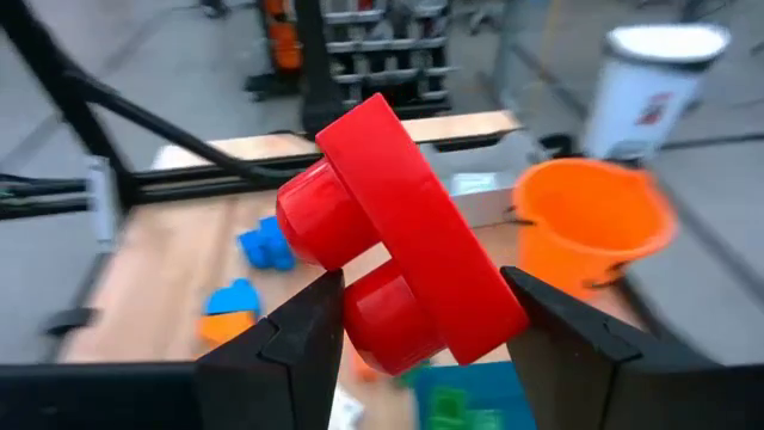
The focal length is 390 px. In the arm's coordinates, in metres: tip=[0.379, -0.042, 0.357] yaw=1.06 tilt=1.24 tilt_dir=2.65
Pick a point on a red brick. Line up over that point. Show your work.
Red brick: pixel (400, 269)
Where the gripper would land: (420, 283)
Offset right in the image ~ -0.006 m
Offset up in the image ~ -0.012 m (measured in the arm's xy plane; from this camera angle, the point appears above the landing spot)
Image right, in the arm's axes = (cos(yaw), sin(yaw)) = (cos(1.06), sin(1.06)) = (0.489, 0.872)
Image up, in the arm's axes = (-sin(yaw), cos(yaw)) = (-0.872, 0.489)
Move = offset right * image right + offset up * image up = -0.006 * (0.489, 0.872) + (-0.012) * (-0.872, 0.489) = (0.008, -0.011) m
New position = tip + move = (0.379, -0.042) + (0.008, -0.011) = (0.387, -0.053) m
Distance to move = sqrt(0.008**2 + (-0.011)**2) = 0.014 m
Lined up before the move (within 0.02 m)? 0.014 < 0.02, so yes
